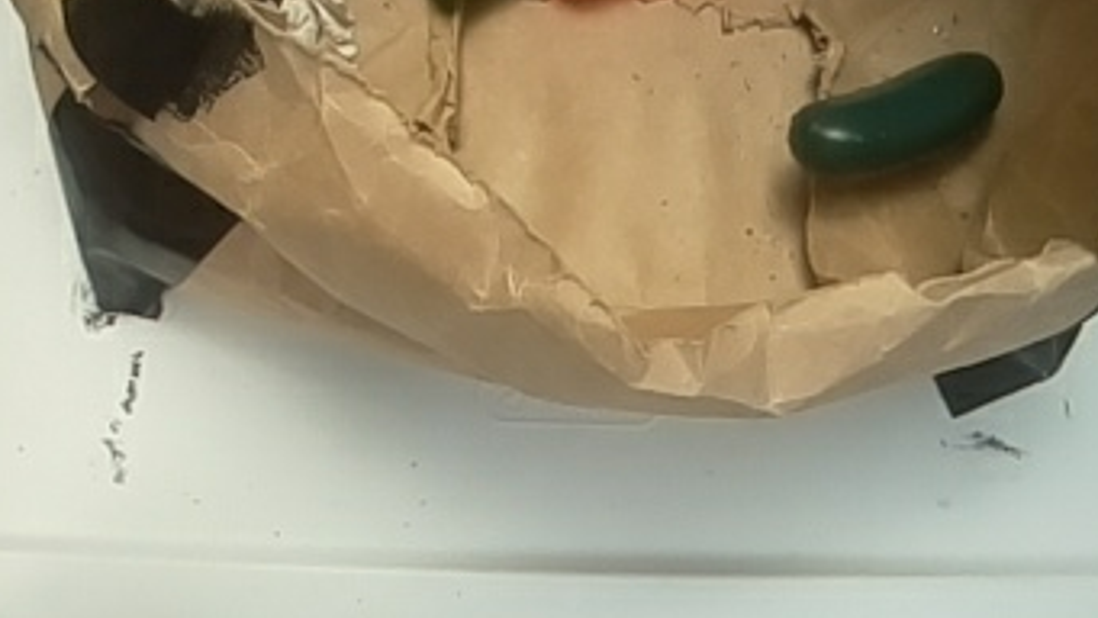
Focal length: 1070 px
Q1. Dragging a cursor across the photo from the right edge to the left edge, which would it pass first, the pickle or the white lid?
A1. the pickle

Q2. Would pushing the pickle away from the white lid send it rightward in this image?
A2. yes

